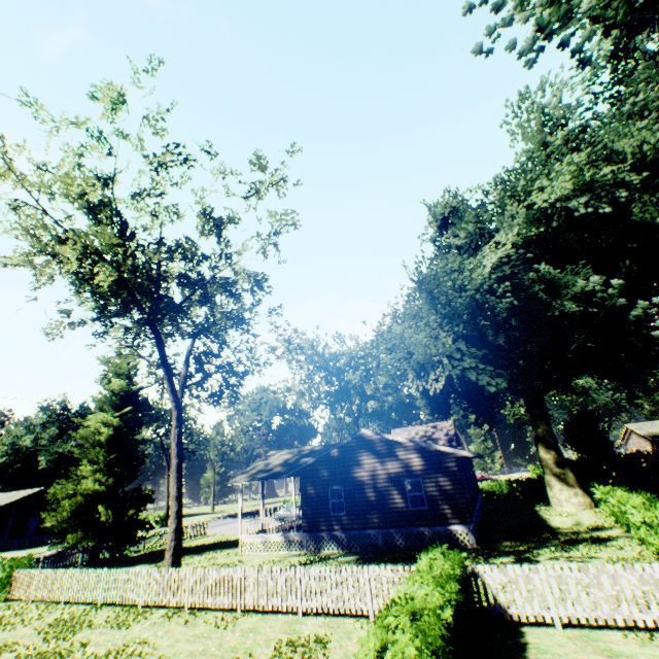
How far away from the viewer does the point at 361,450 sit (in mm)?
21234

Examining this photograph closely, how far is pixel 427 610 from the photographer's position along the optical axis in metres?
6.05

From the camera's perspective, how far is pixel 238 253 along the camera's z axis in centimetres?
1898

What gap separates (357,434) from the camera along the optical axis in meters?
21.2

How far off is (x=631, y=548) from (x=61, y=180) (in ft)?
98.3

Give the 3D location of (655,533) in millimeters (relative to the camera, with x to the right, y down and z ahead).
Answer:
(11196, 7022, 11320)

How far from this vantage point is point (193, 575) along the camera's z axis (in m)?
13.0

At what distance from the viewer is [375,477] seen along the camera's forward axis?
801 inches

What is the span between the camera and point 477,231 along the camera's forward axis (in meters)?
21.6

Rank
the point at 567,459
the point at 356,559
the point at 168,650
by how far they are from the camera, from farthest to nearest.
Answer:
the point at 567,459 → the point at 356,559 → the point at 168,650

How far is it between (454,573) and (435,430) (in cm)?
5474

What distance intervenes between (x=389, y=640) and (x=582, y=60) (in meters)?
11.3

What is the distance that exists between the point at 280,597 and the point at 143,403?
21.9m

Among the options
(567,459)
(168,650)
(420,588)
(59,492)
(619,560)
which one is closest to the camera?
(420,588)

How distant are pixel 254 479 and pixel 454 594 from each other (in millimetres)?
18494

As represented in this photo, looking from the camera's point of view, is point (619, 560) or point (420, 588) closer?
point (420, 588)

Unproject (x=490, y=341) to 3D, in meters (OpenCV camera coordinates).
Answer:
(11.83, 0.87, 24.19)

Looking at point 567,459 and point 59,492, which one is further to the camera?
point 567,459

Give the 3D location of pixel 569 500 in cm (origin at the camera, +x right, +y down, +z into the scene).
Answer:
(1642, 1171, 2250)

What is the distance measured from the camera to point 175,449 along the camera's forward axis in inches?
676

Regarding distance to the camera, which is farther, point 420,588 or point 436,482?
point 436,482

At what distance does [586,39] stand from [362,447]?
2010 cm

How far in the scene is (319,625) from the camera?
10.1 m
